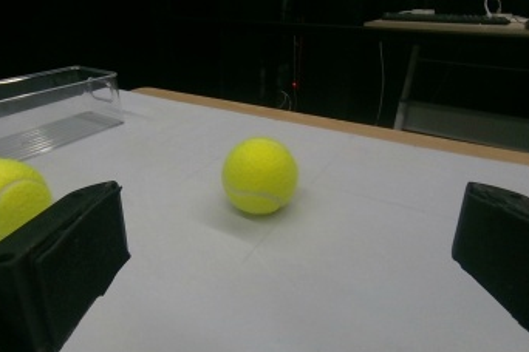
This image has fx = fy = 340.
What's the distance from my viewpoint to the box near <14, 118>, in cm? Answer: ~37.6 centimetres
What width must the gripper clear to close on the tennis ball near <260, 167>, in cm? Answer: ~6.3 centimetres
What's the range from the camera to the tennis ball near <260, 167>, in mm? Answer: ~264 millimetres
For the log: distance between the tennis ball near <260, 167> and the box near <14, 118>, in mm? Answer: ~305 millimetres
